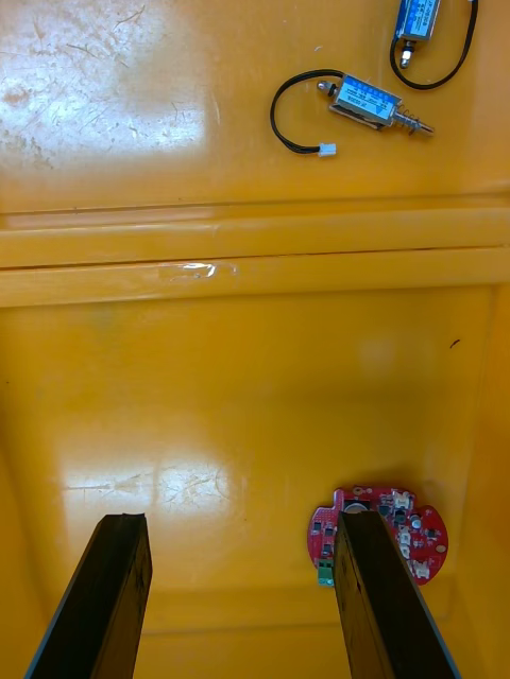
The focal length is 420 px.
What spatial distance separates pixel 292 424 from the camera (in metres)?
0.260

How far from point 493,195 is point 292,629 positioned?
325 mm

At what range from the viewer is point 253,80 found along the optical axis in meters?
0.204

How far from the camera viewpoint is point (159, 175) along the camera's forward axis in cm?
21.7

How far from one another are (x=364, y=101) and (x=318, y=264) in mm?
90

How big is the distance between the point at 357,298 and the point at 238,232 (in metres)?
0.101

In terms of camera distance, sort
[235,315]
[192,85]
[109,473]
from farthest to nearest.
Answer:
1. [109,473]
2. [235,315]
3. [192,85]

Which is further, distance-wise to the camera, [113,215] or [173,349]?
[173,349]

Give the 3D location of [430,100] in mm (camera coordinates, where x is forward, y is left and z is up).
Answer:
(207, -93, 115)

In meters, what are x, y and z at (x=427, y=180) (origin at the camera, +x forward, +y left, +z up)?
(0.218, -0.096, 0.078)

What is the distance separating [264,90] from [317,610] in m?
0.344

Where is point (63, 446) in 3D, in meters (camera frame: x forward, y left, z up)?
(0.264, 0.115, -0.074)

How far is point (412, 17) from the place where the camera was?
0.183 metres

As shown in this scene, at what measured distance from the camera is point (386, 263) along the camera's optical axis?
0.167m

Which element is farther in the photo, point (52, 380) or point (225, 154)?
point (52, 380)

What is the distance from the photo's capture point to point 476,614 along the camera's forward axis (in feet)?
0.904

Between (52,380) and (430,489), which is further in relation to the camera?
(430,489)

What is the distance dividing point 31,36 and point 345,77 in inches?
5.93

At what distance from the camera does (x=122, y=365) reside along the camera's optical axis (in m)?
0.247

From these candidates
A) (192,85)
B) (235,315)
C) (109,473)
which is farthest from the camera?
(109,473)

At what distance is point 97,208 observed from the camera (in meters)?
0.221

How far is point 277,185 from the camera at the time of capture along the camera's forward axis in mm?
218

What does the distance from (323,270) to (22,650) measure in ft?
1.083
